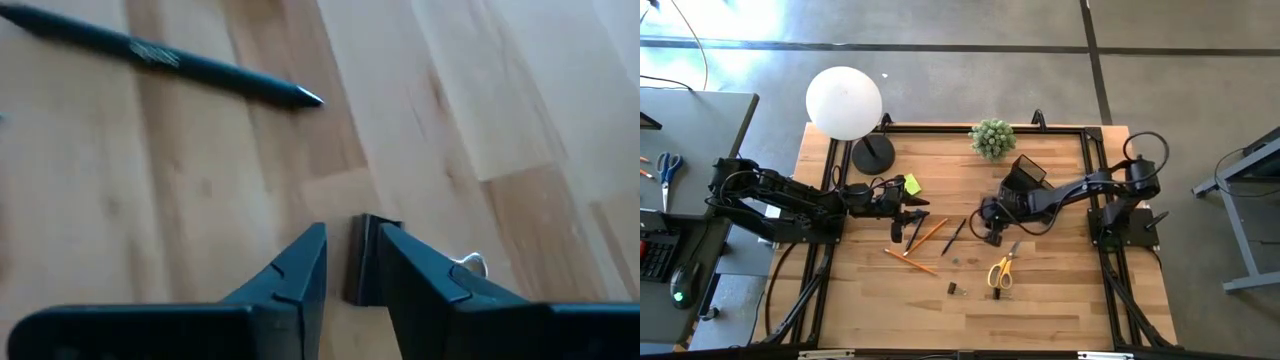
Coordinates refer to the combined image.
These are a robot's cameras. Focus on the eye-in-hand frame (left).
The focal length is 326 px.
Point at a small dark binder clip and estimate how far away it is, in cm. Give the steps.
Position in the image: (362, 262)
Edge pixels: (357, 305), (379, 216)
Size in the image = sqrt((379 - 357)**2 + (305 - 216)**2) = 92 px
Real size ~ 3.5 cm
Depth = focal length * real size / size in the image = 326 * 3.5 / 92 = 12.4 cm
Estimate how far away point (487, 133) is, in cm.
14.4
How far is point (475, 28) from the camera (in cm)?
15.6
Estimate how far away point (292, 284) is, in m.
0.06
